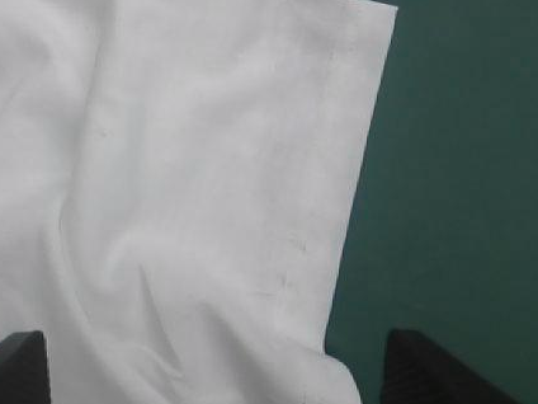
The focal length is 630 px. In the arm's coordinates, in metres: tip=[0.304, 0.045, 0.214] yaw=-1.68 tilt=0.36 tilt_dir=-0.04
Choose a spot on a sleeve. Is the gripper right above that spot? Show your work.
Sleeve: at (320, 189)
Spot straight below the gripper: (214, 289)
Error right in the image ~ 0.042 m
Error up in the image ~ 0.041 m
Image right, in the arm's axes = (cos(yaw), sin(yaw)) = (cos(-1.68), sin(-1.68)) = (-0.109, -0.994)
Image up, in the arm's axes = (-sin(yaw), cos(yaw)) = (0.994, -0.109)
Move = error right * image right + error up * image up = 0.042 * (-0.109, -0.994) + 0.041 * (0.994, -0.109) = (0.036, -0.046) m
Goal = tip + move = (0.304, 0.045) + (0.036, -0.046) = (0.340, -0.001) m
Length of the move = sqrt(0.036**2 + (-0.046)**2) = 0.058 m
Lined up (within 0.02 m)? 0.058 >= 0.02, so no
